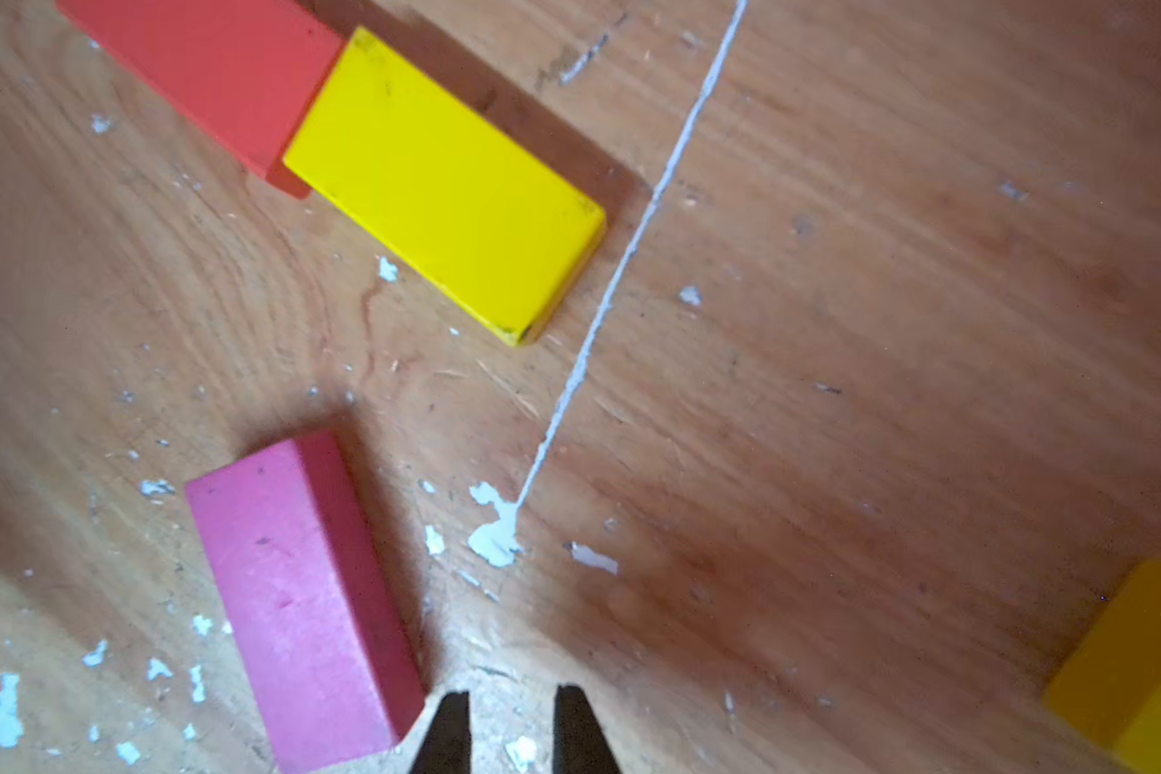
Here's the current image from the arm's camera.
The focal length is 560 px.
### What's the grasp width for the magenta block at (x=284, y=530)?
[1] 6 millimeters
[2] 10 millimeters
[3] 31 millimeters
[4] 18 millimeters
[3] 31 millimeters

### Let's figure out how wide the yellow block at (x=473, y=211) is.
[1] 16 millimeters
[2] 28 millimeters
[3] 9 millimeters
[2] 28 millimeters

### What size is the yellow block at (x=473, y=211) along its longest edge?
[1] 61 millimeters
[2] 130 millimeters
[1] 61 millimeters

